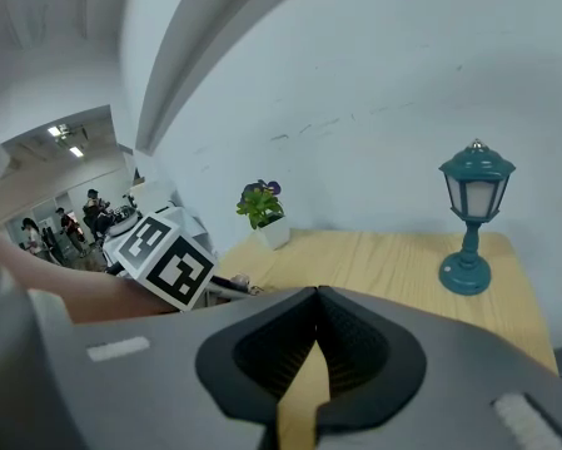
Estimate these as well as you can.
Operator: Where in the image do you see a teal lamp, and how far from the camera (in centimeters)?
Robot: x=477, y=191, 12 centimetres
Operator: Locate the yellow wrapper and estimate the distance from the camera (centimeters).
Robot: not in frame
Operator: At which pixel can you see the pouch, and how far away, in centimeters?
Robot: not in the image
